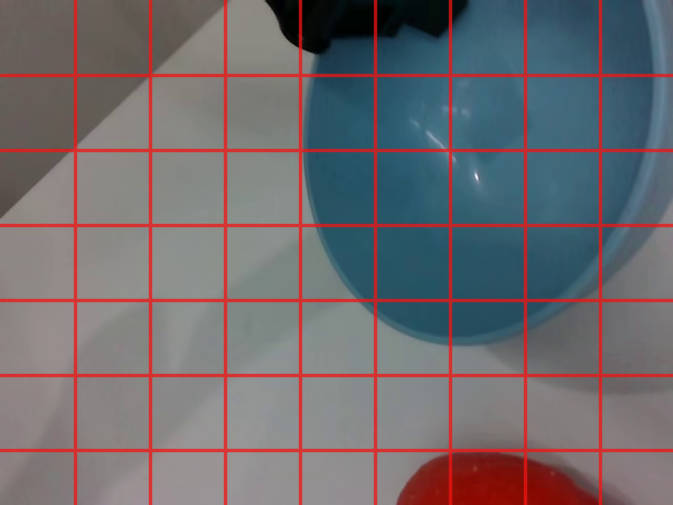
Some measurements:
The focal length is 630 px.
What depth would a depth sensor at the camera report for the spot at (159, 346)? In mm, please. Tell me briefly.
About 409 millimetres from the camera.

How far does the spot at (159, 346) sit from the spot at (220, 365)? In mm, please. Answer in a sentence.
The distance is about 55 millimetres.

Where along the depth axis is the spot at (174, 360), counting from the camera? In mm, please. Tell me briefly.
Approximately 397 millimetres.

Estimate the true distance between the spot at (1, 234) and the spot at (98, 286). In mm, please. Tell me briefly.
Best guess: 190 millimetres.

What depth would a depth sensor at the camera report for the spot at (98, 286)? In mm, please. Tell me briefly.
475 millimetres.

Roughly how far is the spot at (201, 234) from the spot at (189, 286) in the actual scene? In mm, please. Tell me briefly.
Approximately 44 millimetres.

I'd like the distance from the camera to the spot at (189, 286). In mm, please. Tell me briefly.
Around 428 millimetres.

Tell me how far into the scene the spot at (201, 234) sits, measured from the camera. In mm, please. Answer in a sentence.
It's about 454 millimetres away.

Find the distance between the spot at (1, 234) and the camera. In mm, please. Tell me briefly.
Estimated at 600 millimetres.

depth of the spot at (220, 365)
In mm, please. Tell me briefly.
Approximately 379 millimetres.

